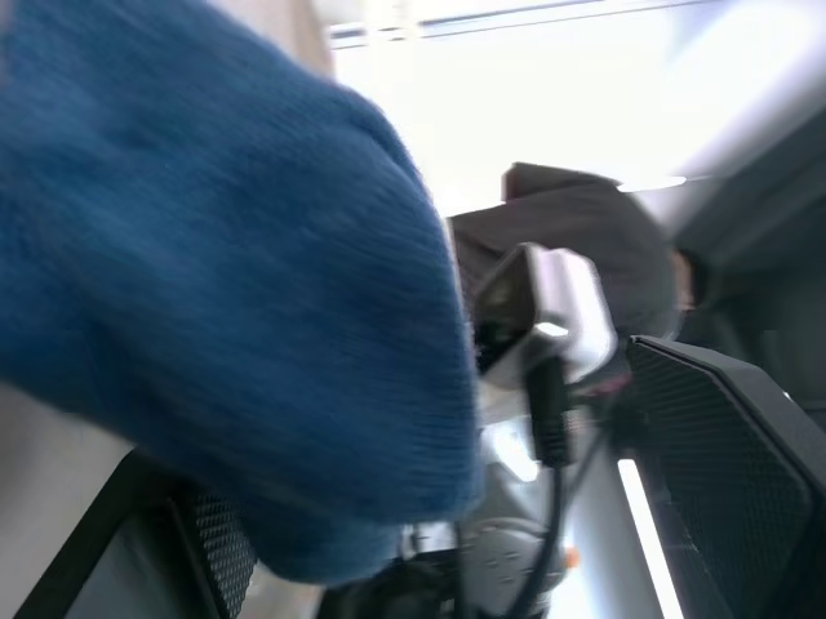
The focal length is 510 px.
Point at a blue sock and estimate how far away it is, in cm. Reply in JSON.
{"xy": [227, 286], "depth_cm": 5.8}
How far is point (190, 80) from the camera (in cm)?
6.4
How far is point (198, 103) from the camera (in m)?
0.063
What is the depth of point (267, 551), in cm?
7.7
